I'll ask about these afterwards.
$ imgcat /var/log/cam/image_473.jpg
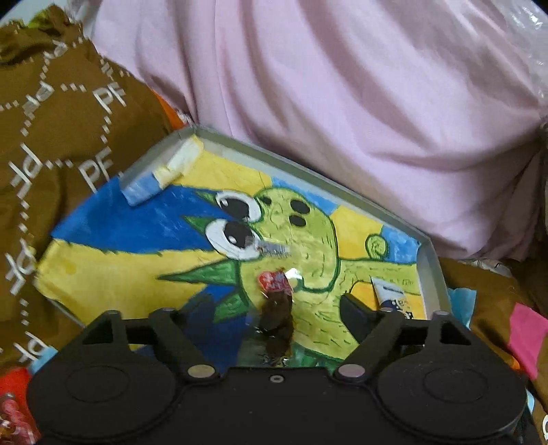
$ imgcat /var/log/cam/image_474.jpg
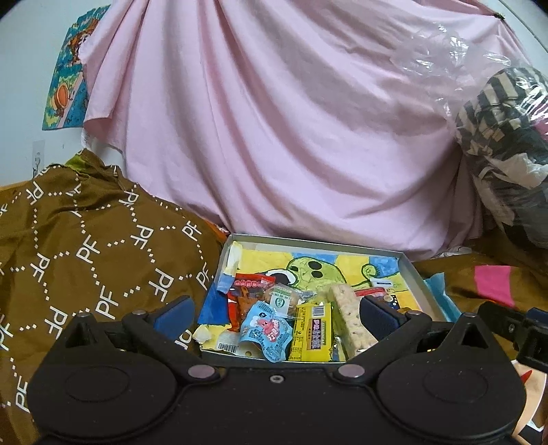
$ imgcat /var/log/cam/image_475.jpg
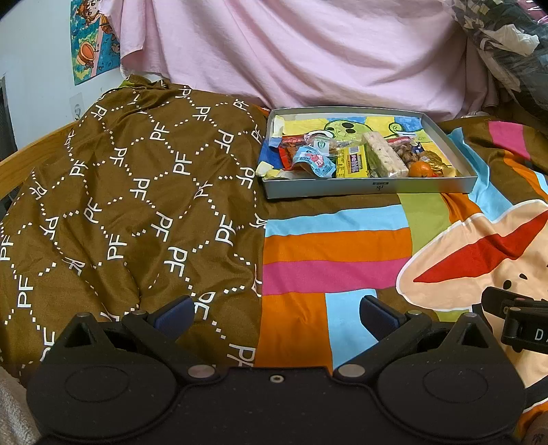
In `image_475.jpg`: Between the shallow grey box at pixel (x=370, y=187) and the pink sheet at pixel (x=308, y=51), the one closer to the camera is the shallow grey box.
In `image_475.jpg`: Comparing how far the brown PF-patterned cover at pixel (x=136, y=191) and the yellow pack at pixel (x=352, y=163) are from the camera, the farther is the yellow pack.
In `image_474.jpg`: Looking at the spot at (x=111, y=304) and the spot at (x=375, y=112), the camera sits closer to the spot at (x=111, y=304).
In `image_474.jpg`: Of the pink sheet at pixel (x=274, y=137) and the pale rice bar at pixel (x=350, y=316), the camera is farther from the pink sheet.
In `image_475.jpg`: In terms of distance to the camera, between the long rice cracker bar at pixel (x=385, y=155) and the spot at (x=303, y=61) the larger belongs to the spot at (x=303, y=61).
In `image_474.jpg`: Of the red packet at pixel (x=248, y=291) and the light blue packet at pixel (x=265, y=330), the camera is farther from the red packet.
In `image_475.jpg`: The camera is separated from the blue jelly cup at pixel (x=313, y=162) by 338 mm.
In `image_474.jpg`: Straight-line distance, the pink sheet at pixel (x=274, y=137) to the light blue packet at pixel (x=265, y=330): 344 mm.
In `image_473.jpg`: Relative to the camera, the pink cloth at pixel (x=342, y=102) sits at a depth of 269 mm.
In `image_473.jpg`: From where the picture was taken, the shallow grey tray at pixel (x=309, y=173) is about 292 mm away.
